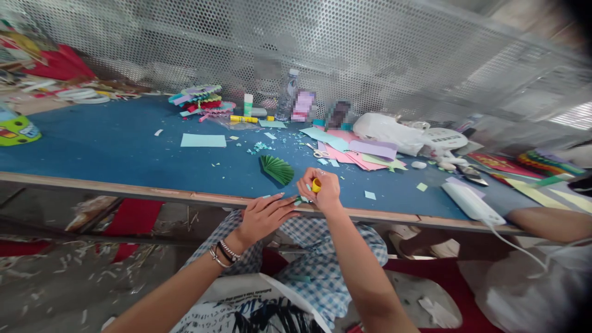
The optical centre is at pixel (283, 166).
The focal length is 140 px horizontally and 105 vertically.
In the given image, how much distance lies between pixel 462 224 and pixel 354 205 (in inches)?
12.11

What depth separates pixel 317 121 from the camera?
729mm

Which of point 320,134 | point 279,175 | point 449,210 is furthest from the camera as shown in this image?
point 320,134

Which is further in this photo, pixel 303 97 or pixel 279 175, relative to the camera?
pixel 303 97

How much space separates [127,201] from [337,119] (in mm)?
1529

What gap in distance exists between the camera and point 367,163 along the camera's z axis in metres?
0.48

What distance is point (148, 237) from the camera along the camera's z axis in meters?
0.88

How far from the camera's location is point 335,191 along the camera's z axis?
0.713 feet

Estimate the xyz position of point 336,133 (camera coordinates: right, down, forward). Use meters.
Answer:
(0.235, -0.197, 0.645)

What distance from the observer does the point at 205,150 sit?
14.74 inches

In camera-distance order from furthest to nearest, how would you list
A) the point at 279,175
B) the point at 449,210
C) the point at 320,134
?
the point at 320,134 → the point at 449,210 → the point at 279,175

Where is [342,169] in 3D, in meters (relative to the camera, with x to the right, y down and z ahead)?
(0.174, 0.014, 0.430)

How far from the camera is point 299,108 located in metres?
0.62

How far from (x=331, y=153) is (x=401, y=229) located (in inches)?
61.00

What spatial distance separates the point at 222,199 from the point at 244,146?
22.1cm

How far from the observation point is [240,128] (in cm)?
50.7

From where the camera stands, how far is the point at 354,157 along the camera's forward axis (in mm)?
499

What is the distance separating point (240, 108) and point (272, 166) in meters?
0.51

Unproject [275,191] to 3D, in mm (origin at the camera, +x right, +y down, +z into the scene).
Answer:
(-17, 72, 306)

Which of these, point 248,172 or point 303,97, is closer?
point 248,172

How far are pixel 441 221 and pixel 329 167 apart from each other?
31.5 cm

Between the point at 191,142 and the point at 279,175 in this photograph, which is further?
the point at 191,142

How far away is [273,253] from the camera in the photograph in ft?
2.90
